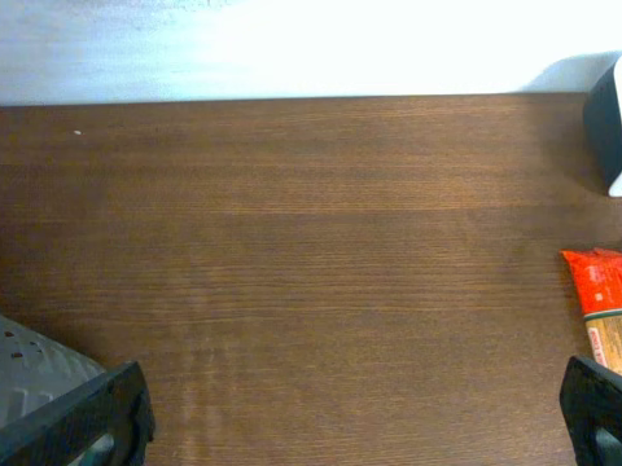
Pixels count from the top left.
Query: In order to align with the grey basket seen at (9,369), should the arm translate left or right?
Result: left
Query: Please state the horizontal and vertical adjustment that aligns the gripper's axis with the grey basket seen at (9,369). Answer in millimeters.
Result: 181 to the left; 87 down
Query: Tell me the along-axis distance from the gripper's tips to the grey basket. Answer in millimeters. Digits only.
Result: 93
